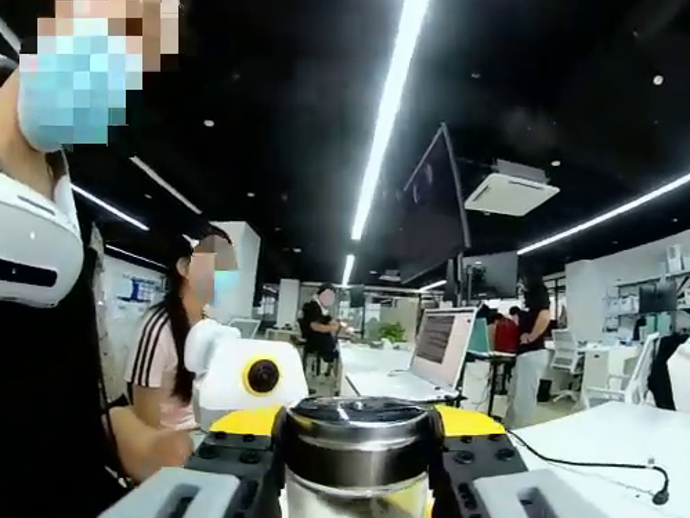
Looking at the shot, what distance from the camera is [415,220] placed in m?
0.987

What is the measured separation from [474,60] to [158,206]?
15.916 feet

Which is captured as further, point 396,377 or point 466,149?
point 466,149

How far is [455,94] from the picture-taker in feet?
7.143

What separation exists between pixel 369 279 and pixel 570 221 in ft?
13.656

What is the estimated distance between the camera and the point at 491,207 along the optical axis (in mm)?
3295

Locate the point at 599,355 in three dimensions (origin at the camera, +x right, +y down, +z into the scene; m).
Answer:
(2.769, 1.004, 2.129)

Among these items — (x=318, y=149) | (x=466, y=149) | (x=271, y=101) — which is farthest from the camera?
(x=318, y=149)

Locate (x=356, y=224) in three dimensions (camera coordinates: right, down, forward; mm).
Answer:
(181, -575, 4813)

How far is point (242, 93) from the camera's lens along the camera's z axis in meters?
2.295

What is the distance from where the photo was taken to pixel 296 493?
79 mm

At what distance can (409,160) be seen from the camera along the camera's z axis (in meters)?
3.242

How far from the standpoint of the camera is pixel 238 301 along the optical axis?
5106mm

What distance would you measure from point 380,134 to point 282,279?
4508 mm

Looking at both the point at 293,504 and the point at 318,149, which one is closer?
the point at 293,504

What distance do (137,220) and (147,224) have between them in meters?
0.227

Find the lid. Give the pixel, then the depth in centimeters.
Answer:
(361, 439), 7.8 centimeters

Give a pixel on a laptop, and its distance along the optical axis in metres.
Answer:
[444, 351], 0.820 metres

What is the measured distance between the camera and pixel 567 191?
121.04 inches

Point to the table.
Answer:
[638, 500]
